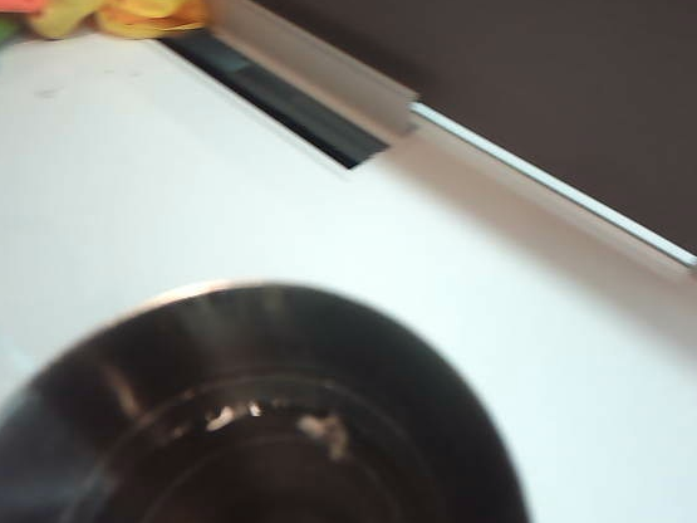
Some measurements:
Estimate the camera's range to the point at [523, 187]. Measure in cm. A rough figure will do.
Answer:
Estimated at 59 centimeters.
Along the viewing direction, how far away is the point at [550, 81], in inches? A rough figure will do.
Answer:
Looks like 20 inches.
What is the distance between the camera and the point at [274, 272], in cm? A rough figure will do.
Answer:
That's 49 centimeters.
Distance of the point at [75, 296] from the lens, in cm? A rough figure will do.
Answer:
About 46 centimeters.
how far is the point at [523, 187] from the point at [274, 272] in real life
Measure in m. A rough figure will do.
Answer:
The distance is about 0.28 meters.
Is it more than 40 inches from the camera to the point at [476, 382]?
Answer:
No
